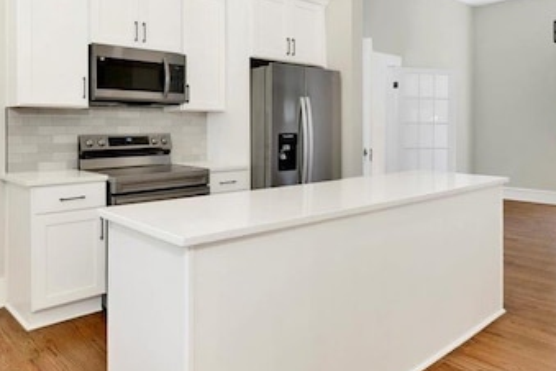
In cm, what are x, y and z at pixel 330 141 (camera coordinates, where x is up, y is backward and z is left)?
(40, -428, -47)

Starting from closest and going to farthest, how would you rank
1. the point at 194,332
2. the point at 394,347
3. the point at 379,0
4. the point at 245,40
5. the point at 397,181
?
1. the point at 194,332
2. the point at 394,347
3. the point at 397,181
4. the point at 245,40
5. the point at 379,0

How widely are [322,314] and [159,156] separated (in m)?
2.47

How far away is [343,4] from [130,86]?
6.90 ft

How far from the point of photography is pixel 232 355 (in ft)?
5.42

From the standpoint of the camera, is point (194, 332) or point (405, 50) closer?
point (194, 332)

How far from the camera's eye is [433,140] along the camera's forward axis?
22.8 feet

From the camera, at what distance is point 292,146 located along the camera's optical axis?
403 cm

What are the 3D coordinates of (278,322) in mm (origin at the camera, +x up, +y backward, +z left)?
(-481, -1778, -1)

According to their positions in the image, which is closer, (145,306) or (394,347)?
(145,306)

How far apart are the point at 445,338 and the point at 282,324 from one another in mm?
1266

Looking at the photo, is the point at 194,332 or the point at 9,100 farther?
the point at 9,100

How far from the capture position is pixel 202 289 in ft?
5.08

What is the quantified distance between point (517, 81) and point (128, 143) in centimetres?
632

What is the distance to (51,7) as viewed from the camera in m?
3.08

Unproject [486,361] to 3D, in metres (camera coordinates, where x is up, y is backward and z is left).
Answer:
(-0.90, -2.57, -1.07)

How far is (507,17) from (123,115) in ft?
21.4

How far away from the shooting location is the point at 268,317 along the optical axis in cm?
174

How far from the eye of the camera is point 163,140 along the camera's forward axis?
4.01 meters

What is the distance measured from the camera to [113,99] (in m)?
3.37

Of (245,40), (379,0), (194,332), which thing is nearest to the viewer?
(194,332)

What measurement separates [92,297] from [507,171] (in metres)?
6.73

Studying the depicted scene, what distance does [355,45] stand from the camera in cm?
433
